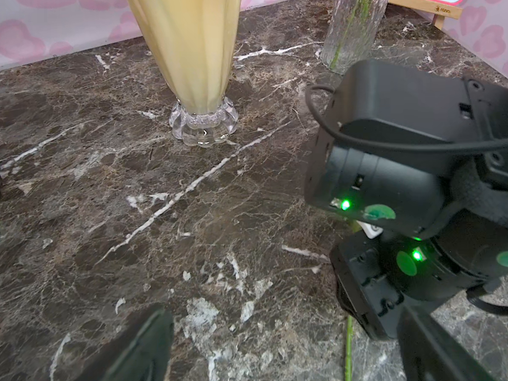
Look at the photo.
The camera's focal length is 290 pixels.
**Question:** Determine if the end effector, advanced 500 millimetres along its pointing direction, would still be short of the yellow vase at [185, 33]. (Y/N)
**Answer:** N

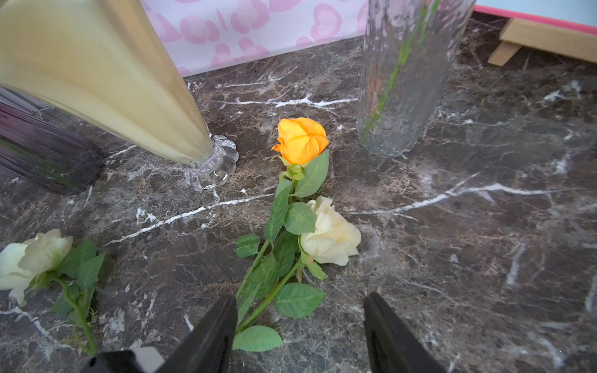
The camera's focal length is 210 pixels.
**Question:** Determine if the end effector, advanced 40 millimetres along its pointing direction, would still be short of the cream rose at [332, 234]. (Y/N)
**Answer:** Y

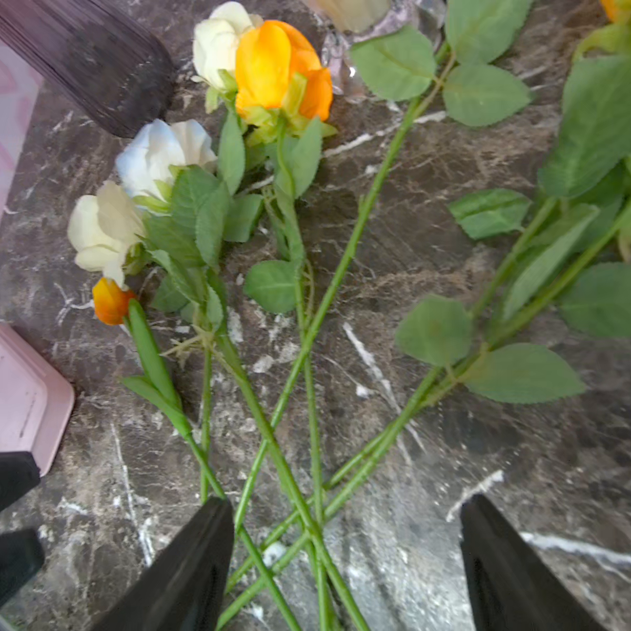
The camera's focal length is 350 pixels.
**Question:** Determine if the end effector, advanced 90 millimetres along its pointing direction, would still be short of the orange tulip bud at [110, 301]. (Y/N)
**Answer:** Y

